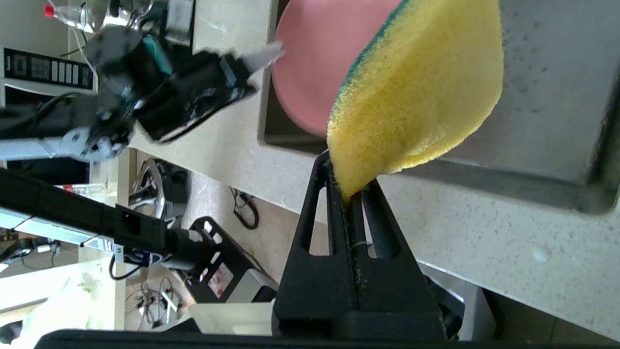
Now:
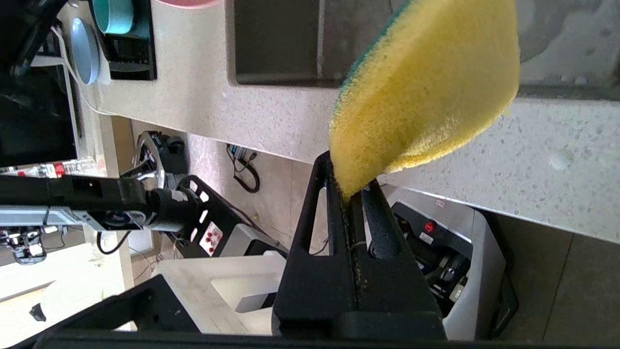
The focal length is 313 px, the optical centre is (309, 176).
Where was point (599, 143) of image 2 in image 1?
[571, 245]
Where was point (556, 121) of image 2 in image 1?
[539, 222]
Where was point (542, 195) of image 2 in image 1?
[527, 280]
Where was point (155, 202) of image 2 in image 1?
[173, 242]
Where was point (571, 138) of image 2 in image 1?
[550, 238]
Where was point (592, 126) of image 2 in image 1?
[565, 231]
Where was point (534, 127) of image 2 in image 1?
[521, 224]
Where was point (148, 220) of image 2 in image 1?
[164, 258]
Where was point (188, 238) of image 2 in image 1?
[197, 277]
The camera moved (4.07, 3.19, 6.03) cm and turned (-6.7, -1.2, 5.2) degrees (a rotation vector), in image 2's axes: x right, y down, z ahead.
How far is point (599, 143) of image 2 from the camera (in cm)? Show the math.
In image 1: (571, 245)
Lens distortion: too large to triangulate
Depth ≈ 22.1 cm
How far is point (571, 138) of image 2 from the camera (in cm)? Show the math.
In image 1: (550, 238)
Lens distortion: small
With the camera's turn undone = (550, 238) rotated by (6.7, 1.2, -5.2) degrees = (561, 179)
Disparity in y = 179 - 138 = 41 px
Pixels from centre = 179 - 176 = 3 px
Depth = (focal length · move down - pixels from centre · move ahead) / disparity = (313 · 3.19 - 3 · 6.03) / 41 = (998.47 - 18.09) / 41 = 980.38 / 41 = 23.9 cm
